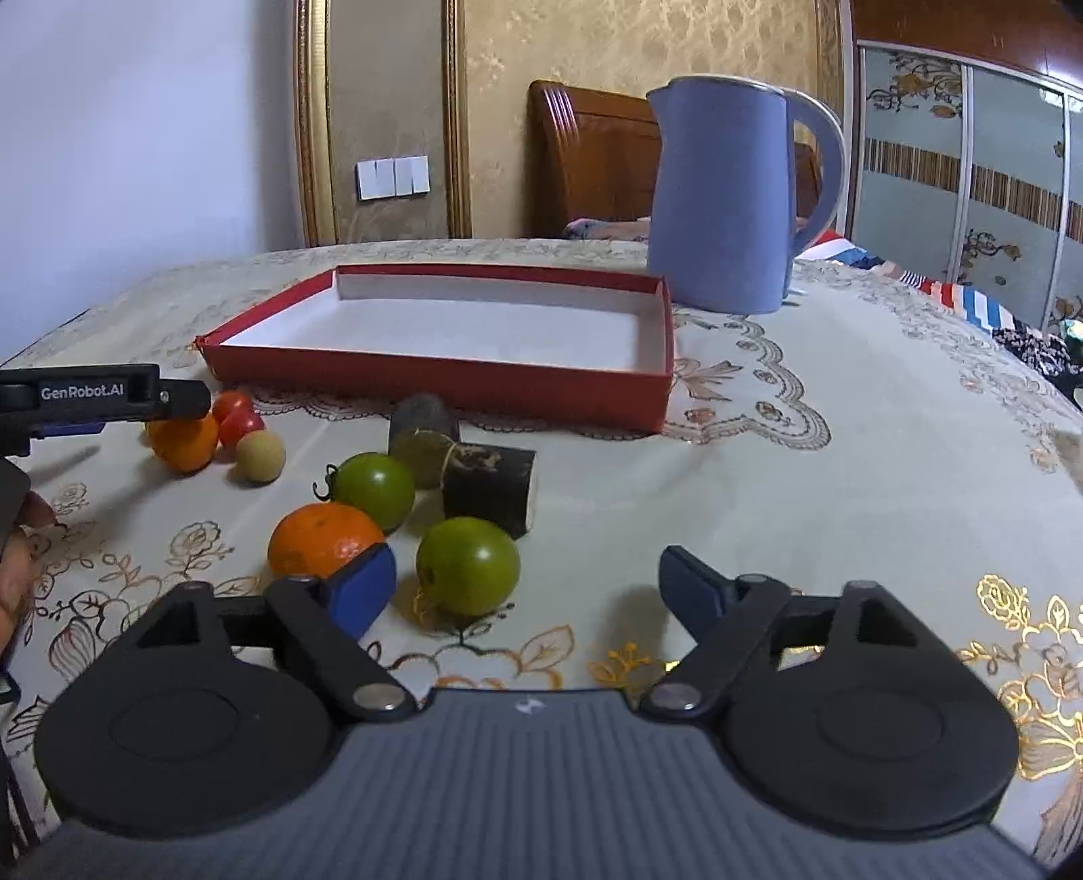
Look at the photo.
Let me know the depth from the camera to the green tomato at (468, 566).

5.8 inches

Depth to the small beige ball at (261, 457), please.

8.6 inches

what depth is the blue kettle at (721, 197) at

15.7 inches

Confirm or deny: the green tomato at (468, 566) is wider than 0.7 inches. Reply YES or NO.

YES

